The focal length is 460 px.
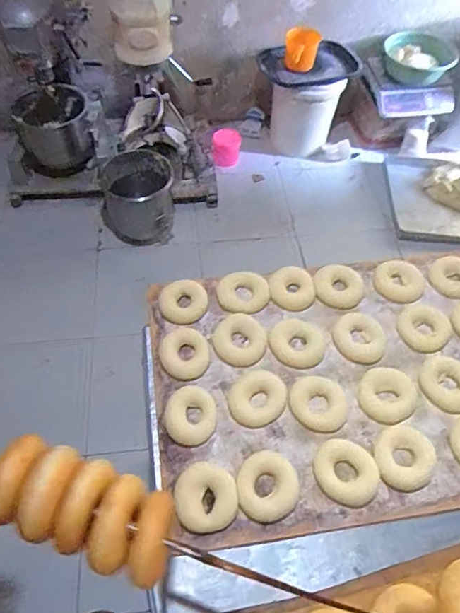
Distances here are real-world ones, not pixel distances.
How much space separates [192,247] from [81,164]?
1.857ft

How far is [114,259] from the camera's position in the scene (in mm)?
1764

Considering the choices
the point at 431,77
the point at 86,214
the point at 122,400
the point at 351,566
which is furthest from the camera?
the point at 431,77

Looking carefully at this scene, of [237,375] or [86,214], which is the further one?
[86,214]

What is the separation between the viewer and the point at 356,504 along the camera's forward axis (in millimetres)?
621

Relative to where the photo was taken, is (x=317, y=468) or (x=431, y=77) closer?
(x=317, y=468)

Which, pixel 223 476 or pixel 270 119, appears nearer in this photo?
pixel 223 476

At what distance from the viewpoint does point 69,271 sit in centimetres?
182.4

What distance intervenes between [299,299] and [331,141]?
1676mm

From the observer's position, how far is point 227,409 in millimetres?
689

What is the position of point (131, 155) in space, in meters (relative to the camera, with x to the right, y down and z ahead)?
(-0.386, -0.590, 1.750)

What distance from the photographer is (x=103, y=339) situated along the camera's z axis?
1546mm

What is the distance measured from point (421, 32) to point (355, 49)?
31.1 cm

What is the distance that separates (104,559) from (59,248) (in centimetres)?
161.6

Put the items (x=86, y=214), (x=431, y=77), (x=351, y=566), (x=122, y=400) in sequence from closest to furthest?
1. (x=351, y=566)
2. (x=122, y=400)
3. (x=86, y=214)
4. (x=431, y=77)

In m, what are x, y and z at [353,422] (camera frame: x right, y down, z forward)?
(0.183, 0.171, 0.688)

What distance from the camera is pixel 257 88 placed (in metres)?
2.006

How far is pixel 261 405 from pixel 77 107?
4.766ft

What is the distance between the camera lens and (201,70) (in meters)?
2.298

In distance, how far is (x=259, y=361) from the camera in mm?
734

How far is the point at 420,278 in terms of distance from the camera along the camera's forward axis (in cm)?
83.2

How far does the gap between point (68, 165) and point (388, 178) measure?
4.656 ft

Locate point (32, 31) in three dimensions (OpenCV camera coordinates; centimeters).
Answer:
(-58.3, -81.3, 131.0)
